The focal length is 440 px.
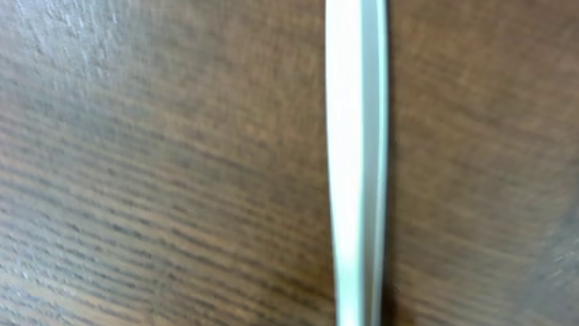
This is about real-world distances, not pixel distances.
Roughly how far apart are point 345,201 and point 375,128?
0.02 meters

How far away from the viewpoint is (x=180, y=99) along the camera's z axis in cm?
9.5

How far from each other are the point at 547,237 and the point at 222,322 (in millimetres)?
74

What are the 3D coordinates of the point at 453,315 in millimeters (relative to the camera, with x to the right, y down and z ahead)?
(36, 34, 93)

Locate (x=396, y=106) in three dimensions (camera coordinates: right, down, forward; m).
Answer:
(0.022, -0.011, 0.090)

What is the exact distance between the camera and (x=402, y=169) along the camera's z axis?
91 mm

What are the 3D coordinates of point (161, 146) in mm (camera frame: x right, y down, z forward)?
(-27, -4, 97)

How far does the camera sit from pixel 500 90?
86 millimetres

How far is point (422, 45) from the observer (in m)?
0.09

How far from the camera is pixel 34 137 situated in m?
0.10

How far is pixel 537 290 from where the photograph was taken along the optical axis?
9.0 cm

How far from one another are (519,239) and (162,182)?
7.8 centimetres

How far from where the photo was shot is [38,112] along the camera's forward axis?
100 mm

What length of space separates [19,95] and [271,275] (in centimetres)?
6.7

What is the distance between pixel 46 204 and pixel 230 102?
0.159 feet

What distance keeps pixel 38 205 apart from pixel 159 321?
0.04 meters

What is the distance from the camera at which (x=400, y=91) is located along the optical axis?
89 millimetres

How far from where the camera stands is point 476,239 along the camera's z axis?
9.1 centimetres
